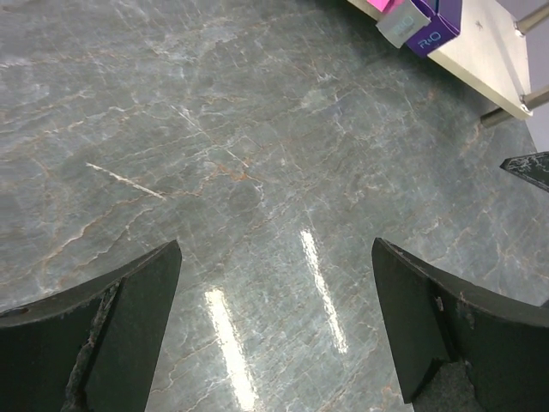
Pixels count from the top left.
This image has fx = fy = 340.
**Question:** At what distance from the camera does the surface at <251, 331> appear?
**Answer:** Maybe 30.3 centimetres.

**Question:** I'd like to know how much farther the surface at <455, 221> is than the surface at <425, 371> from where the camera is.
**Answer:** By about 37.9 centimetres.

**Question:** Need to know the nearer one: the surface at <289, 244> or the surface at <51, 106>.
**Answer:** Looks like the surface at <51, 106>.

